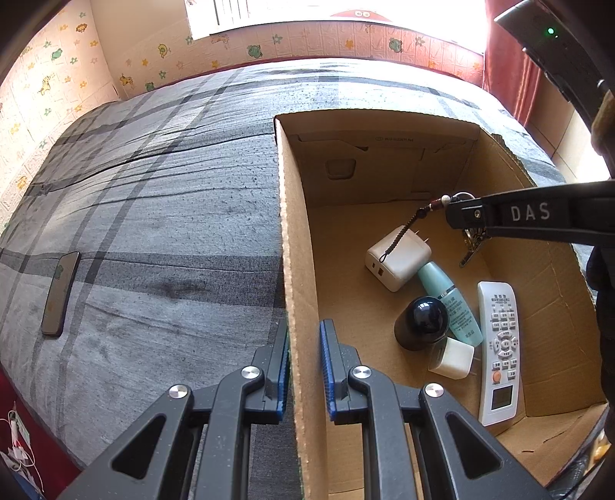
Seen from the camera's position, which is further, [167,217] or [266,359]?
[167,217]

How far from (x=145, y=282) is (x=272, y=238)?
0.514ft

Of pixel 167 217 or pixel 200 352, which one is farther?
pixel 167 217

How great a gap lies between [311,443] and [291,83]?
688mm

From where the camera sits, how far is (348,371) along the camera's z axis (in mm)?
80

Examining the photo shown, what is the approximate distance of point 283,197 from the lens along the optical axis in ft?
0.383

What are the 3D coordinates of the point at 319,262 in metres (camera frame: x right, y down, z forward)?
(0.015, -0.003, 0.220)

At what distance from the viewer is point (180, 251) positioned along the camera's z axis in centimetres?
24.6

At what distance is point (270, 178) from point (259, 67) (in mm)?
637

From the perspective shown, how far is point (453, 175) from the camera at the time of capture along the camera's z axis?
0.223 m

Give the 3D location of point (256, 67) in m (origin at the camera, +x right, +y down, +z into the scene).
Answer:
(-0.161, -0.686, 0.591)

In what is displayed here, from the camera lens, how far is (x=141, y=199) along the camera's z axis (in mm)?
307

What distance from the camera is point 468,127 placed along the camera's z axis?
0.546ft

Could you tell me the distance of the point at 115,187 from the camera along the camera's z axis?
33.7 centimetres

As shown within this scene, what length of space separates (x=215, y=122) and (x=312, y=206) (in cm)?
35.3

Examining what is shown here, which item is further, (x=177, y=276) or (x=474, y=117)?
(x=474, y=117)

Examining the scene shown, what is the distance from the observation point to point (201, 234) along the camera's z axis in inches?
10.11
